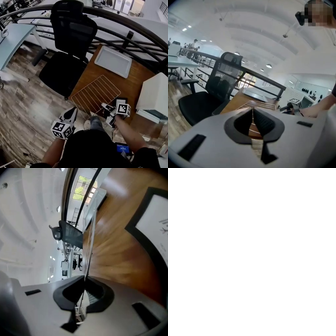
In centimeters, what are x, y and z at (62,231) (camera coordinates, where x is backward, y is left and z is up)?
(-62.4, 29.2, 28.1)

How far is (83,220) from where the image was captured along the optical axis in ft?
1.411

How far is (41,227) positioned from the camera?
313.4cm

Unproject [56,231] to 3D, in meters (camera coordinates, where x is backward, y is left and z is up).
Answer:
(-0.620, 0.387, 0.283)

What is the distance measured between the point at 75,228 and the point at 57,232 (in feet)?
0.992

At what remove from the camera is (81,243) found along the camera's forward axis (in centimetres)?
76.3

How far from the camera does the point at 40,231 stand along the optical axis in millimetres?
3191

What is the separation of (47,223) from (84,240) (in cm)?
540.6

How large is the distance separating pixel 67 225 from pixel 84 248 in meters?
0.352

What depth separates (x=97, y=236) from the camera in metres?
0.202

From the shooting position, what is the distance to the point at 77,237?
0.664m

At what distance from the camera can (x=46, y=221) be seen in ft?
11.578

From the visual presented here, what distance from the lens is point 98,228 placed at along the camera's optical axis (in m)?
0.196

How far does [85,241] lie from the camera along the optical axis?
345 millimetres

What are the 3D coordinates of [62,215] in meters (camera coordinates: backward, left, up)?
(-0.537, 0.280, 0.471)
